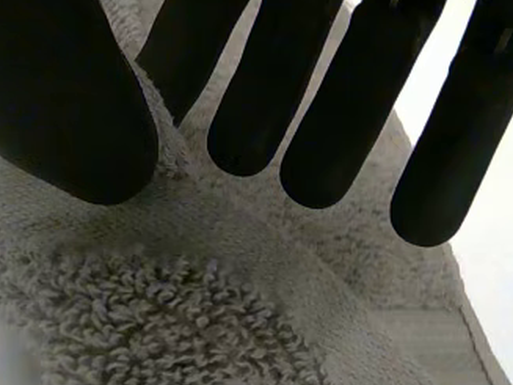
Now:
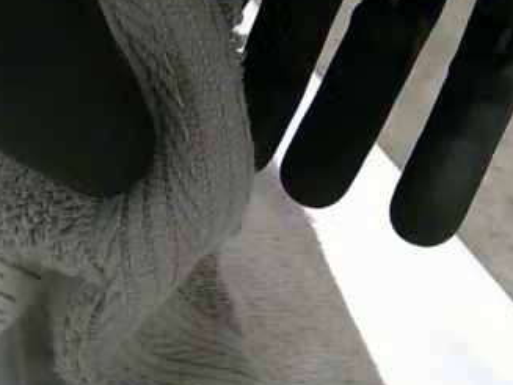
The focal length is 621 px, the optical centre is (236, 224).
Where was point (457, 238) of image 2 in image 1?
out of view
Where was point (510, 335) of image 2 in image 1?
out of view
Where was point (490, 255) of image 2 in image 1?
out of view
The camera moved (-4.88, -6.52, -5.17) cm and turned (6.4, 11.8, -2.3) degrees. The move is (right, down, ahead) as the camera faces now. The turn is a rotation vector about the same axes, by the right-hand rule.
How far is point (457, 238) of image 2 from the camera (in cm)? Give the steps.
In image 1: out of view, so can't triangulate
Estimated depth ≈ 60.6 cm
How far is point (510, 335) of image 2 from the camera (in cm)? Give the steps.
In image 1: out of view, so can't triangulate
Estimated depth ≈ 50.2 cm
